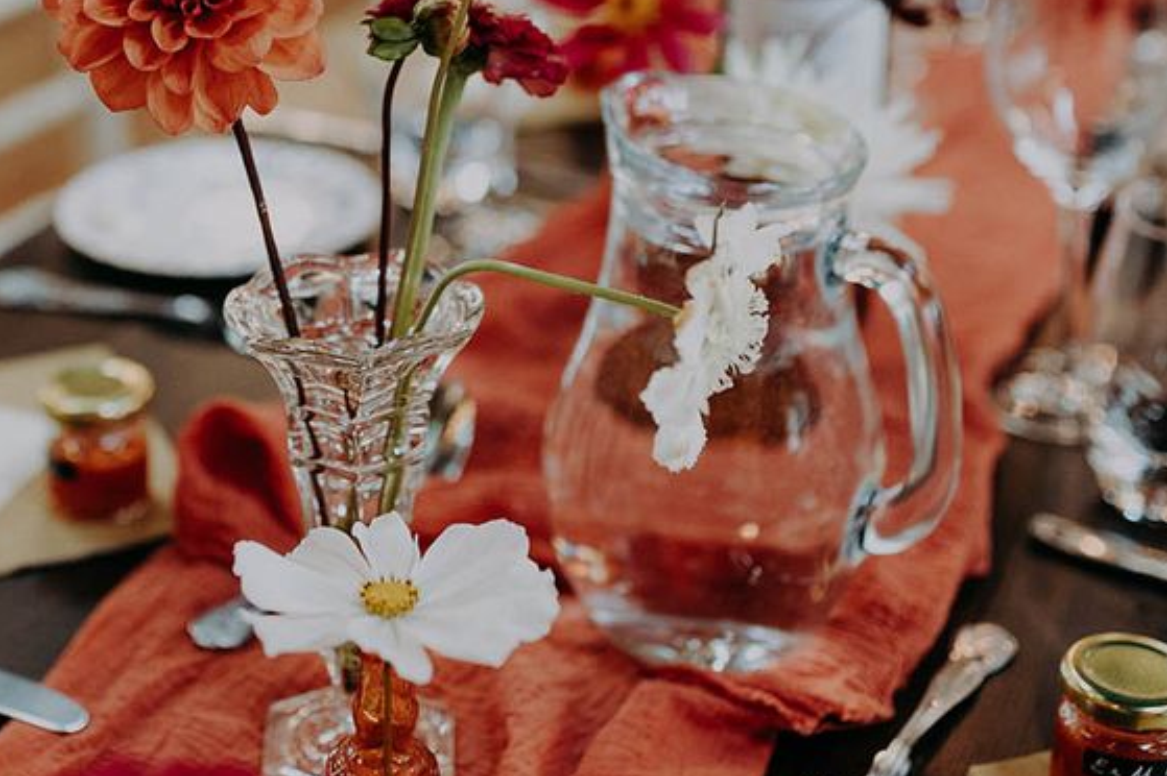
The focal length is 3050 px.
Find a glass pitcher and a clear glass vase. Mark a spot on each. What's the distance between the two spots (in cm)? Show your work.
Glass pitcher: pixel (760, 428), depth ≈ 104.2 cm
Clear glass vase: pixel (345, 449), depth ≈ 97.7 cm
Offset across the image ≈ 14.1 cm
Depth offset = 104.2 - 97.7 = 6.5 cm
Total distance = sqrt(offset across the image^2 + depth offset^2) = sqrt(14.1^2 + 6.5^2) = 15.5 cm
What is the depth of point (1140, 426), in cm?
118.9
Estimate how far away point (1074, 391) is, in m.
1.28
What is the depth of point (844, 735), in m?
1.05
